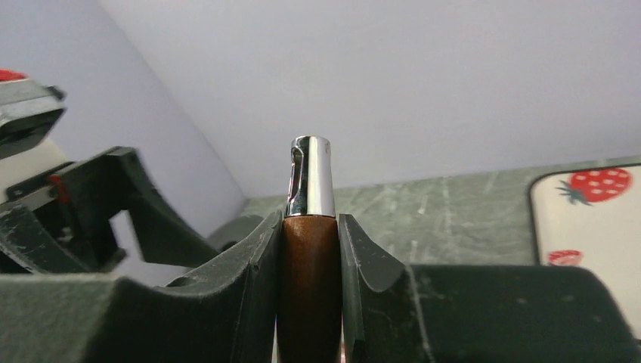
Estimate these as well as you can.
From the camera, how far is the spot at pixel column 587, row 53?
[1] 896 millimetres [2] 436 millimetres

[2] 436 millimetres

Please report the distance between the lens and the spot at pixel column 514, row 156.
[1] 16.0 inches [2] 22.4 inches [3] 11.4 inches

[2] 22.4 inches

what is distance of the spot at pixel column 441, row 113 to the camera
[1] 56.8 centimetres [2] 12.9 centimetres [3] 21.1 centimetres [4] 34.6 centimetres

[1] 56.8 centimetres

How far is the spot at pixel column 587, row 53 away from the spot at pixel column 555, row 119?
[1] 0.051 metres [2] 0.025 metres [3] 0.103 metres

[3] 0.103 metres

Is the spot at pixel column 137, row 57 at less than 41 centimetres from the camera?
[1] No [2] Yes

[1] No

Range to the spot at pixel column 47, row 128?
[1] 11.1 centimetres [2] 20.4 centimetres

[2] 20.4 centimetres

